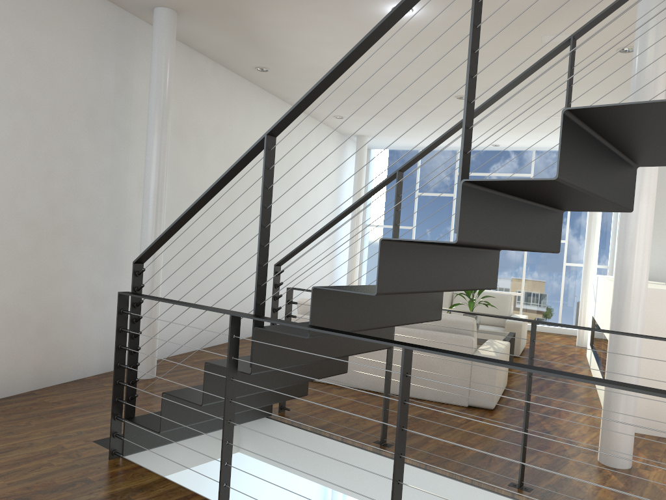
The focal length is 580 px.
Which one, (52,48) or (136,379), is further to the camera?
(52,48)

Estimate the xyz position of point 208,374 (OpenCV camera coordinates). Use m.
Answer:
(-0.47, 0.41, 2.17)

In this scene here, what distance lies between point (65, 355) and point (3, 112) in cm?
145

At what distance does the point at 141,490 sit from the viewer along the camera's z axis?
7.08 feet

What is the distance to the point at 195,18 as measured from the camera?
3.85m

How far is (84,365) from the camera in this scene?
3701mm

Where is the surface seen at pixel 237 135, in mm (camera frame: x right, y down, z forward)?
(-857, -1168, 5184)

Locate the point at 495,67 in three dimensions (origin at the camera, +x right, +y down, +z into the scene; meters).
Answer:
(1.24, -1.51, 4.42)

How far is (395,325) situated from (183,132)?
2.90m

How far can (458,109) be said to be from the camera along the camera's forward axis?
5774 millimetres

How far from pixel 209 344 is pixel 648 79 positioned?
12.4 ft

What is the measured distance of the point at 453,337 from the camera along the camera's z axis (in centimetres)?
366

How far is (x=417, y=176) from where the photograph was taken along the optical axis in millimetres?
8286

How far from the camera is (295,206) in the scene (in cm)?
641

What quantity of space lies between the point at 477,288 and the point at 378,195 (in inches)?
251

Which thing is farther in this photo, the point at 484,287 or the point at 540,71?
the point at 540,71

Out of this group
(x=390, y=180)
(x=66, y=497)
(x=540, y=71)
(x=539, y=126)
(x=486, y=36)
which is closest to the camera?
(x=66, y=497)

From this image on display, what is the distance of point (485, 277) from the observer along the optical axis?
2.32 meters

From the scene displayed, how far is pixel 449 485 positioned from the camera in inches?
100.0

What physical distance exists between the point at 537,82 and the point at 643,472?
3.19 m

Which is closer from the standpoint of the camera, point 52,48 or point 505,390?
point 52,48

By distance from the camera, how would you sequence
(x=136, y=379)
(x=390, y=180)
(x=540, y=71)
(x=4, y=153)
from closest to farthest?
(x=136, y=379)
(x=390, y=180)
(x=4, y=153)
(x=540, y=71)

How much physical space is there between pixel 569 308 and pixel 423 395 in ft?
15.1
